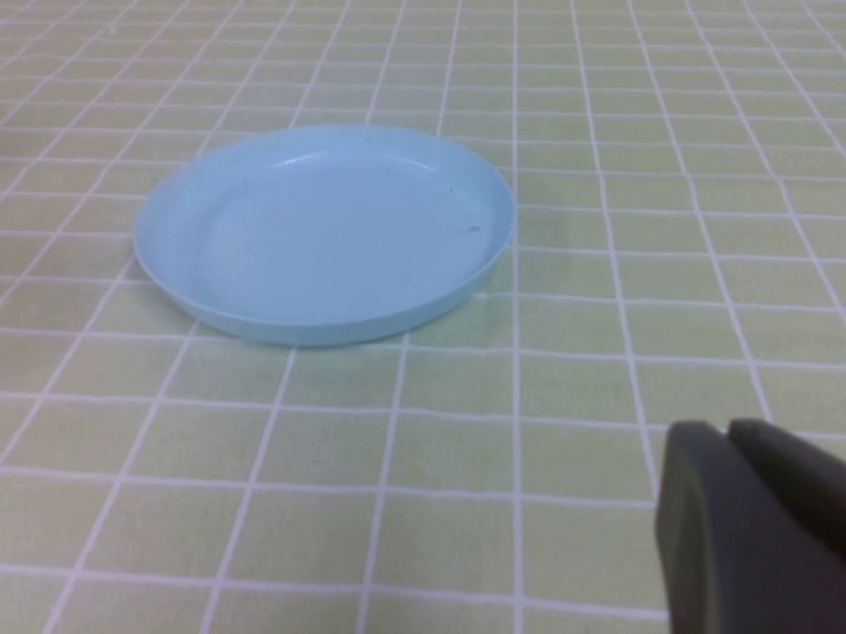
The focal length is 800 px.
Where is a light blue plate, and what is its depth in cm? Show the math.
Pixel: (200, 284)
Edges: (135, 235), (509, 235)
Size in the image = 509 − 135 = 374 px
Real size ≈ 18.8 cm
Distance from the camera = focal length × real size / size in the image = 800 × 18.8 / 374 = 40.2 cm
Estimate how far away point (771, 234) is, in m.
0.43
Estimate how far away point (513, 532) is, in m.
0.28
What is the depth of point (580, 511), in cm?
28.9
